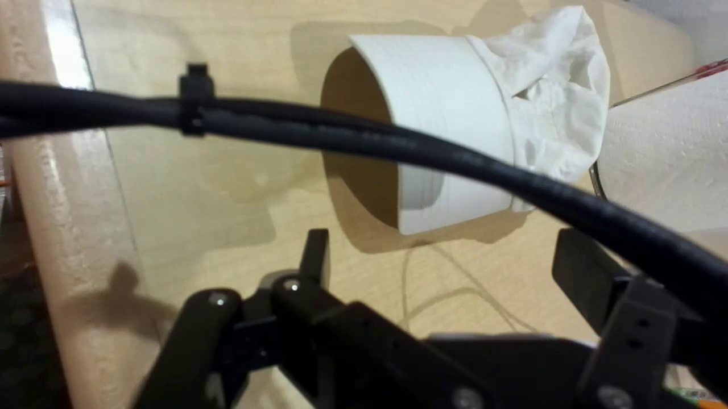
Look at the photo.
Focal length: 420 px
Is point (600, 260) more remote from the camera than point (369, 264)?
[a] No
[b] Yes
a
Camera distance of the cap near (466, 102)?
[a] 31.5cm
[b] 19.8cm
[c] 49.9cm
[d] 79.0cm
b
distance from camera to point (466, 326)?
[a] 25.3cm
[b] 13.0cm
a
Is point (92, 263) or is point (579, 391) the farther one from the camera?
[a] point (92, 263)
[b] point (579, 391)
a
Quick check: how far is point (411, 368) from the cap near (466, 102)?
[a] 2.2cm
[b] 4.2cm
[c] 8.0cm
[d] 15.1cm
d
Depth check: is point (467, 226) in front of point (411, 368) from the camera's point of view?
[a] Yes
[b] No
b
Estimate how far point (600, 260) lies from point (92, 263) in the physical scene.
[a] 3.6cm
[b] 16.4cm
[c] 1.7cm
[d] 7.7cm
b
